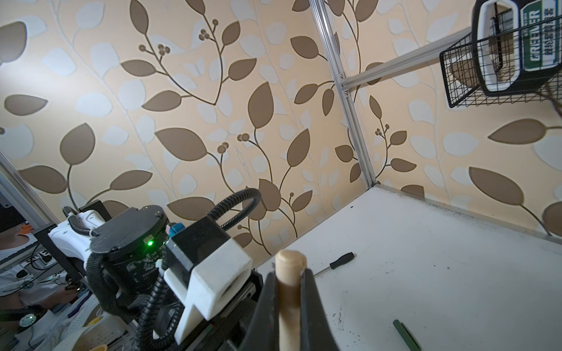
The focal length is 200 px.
Q: Let me know the depth of the dark green pen @ (406, 334).
A: 36.3 cm
B: 25.3 cm
A: A
Q: Where along the depth axis is the spot at pixel (145, 255), counting from the camera?
A: 9.2 cm
B: 16.8 cm
A: B
Q: quick q: the spot at pixel (158, 71) under 40 cm from the cam?
A: No
B: Yes
A: A
Q: How far away from the viewer does the black-handled screwdriver @ (334, 263) sit?
A: 101.8 cm
B: 56.5 cm
A: B
Q: How far away does the spot at pixel (505, 18) sit from the point where this was shot?
A: 101.9 cm
B: 55.2 cm
C: 188.1 cm
D: 29.9 cm
A: D
Q: Please tell me the depth of the spot at pixel (432, 261) as seen from the camera.
A: 46.7 cm
B: 24.7 cm
C: 88.3 cm
D: 13.1 cm
A: A
Q: Given the spot at pixel (151, 312) and the spot at pixel (333, 277), return the one closer to the camera.
A: the spot at pixel (151, 312)
B: the spot at pixel (333, 277)
A: A
